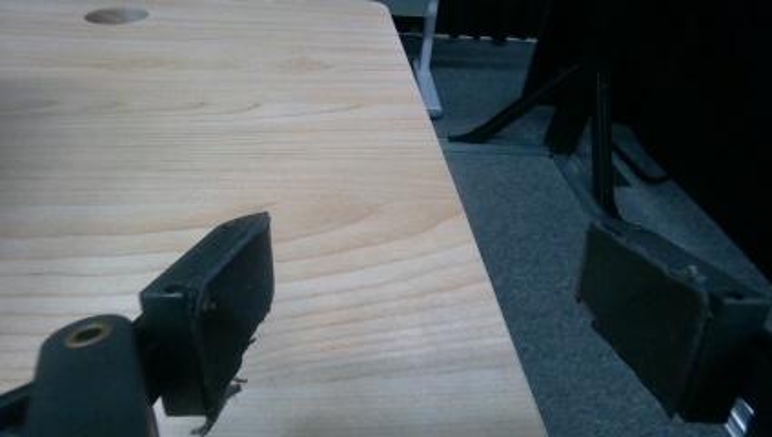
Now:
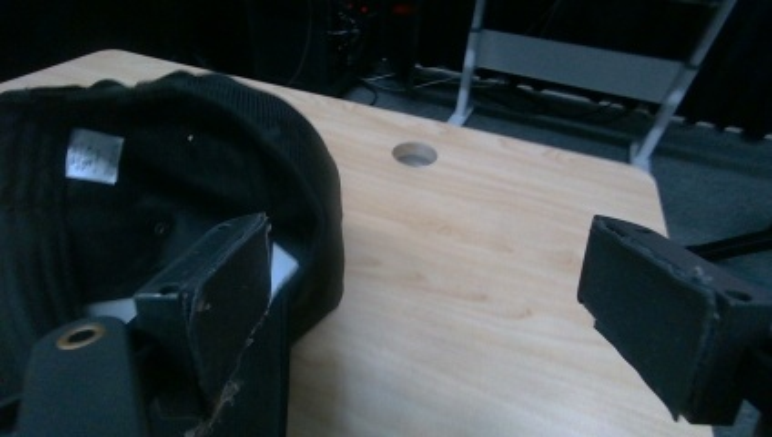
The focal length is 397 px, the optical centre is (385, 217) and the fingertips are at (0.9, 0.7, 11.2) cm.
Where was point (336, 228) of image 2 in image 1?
out of view
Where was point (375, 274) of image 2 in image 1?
[48, 112]
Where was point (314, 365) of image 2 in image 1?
out of view
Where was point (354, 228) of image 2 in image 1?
[18, 80]
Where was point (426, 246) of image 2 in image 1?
[128, 79]
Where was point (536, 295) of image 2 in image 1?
[264, 92]
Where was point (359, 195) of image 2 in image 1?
[29, 54]
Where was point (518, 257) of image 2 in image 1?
[245, 70]
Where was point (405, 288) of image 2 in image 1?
[93, 116]
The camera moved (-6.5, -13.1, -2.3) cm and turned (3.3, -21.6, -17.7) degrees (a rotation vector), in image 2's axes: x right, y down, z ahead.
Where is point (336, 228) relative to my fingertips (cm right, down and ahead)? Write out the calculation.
In image 1: out of view, so can't triangulate
Estimated depth ~ 23.5 cm
Right of the camera = (x - centre x) * depth / focal length = (336 - 385) * 23.5 / 397 = -2.9 cm
Down from the camera = (y - centre y) * depth / focal length = (228 - 217) * 23.5 / 397 = 0.7 cm
From the fingertips = (right, down, depth) - fingertips = (-2.9, 0.7, 23.5) - (0.9, 0.7, 11.2) = (-3.8, 0.0, 12.3) cm
Is that point where the fingertips would close? no
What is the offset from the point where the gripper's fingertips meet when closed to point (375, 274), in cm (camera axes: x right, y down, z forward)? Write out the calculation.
In image 1: (48, 112)
Lens distortion: small
With the camera's turn undone = (48, 112) rotated by (-3.3, 21.6, 17.7) degrees = (284, 95)
Parallax in y = 95 - 274 = -179 px
Pixels from centre = 95 - 217 = -122 px
Depth = (focal length * move down - pixels from centre * move ahead) / parallax = (397 * (-13.1) - (-122) * (-2.3)) / (-179) = (-5200.7 - 280.6) / (-179) = -5481.3 / (-179) = 30.6 cm
Right of the camera = (x - centre x) * depth / focal length = (375 - 385) * 30.6 / 397 = -0.8 cm
Down from the camera = (y - centre y) * depth / focal length = (274 - 217) * 30.6 / 397 = 4.4 cm
From the fingertips = (right, down, depth) - fingertips = (-0.8, 4.4, 30.6) - (0.9, 0.7, 11.2) = (-1.7, 3.7, 19.4) cm
Is that point where the fingertips would close? no
